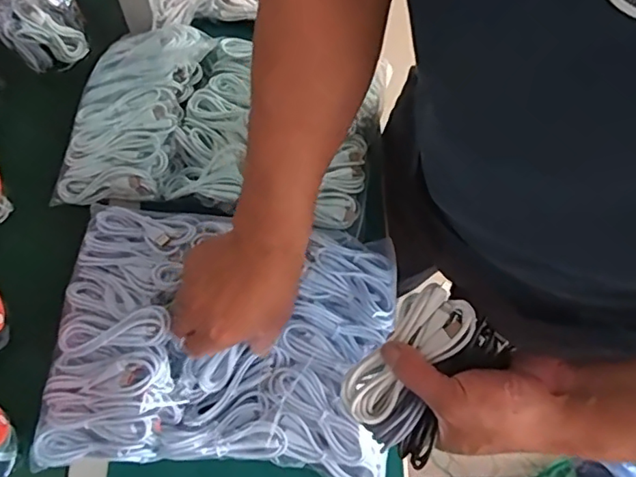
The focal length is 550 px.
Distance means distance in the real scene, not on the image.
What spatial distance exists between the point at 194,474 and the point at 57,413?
0.147 m

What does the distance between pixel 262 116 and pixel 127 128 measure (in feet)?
0.988

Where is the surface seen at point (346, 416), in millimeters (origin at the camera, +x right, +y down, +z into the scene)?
(27, 171, 524)

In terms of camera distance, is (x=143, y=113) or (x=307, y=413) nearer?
(x=307, y=413)

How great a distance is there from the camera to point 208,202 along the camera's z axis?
2.079ft

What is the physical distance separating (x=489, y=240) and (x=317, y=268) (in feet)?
0.674

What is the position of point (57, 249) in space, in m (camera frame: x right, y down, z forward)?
(-0.339, 0.015, 0.702)

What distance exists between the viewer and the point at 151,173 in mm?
631

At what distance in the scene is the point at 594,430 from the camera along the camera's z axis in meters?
0.344

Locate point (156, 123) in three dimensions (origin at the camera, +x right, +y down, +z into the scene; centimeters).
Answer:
(-18.6, -13.2, 62.4)

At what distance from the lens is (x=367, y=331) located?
0.572 meters

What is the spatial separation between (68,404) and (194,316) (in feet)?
0.553

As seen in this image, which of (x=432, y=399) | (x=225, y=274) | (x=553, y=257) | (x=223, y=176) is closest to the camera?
(x=553, y=257)

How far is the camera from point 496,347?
39.2cm

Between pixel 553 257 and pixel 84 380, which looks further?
pixel 84 380

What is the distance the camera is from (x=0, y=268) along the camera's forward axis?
25.43 inches

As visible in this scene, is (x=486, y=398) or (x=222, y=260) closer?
(x=486, y=398)

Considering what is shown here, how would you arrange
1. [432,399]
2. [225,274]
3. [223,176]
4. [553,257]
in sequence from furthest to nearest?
[223,176] → [225,274] → [432,399] → [553,257]

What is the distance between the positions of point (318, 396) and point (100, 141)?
375 millimetres

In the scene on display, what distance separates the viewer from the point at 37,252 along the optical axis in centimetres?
68.1

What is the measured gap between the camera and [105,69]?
2.184ft

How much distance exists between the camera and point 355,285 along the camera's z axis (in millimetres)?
579

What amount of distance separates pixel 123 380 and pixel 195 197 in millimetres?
221
